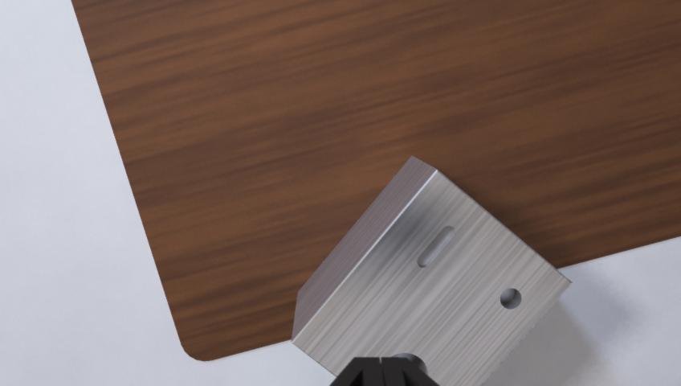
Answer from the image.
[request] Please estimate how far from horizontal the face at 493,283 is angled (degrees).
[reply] 0
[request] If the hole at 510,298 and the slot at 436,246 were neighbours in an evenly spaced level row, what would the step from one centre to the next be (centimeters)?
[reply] 3
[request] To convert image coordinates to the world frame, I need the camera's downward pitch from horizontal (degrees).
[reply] 82
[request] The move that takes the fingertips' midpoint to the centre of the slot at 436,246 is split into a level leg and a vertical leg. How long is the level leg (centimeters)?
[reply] 3
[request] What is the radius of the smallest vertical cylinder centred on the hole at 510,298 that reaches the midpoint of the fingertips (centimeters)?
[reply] 5
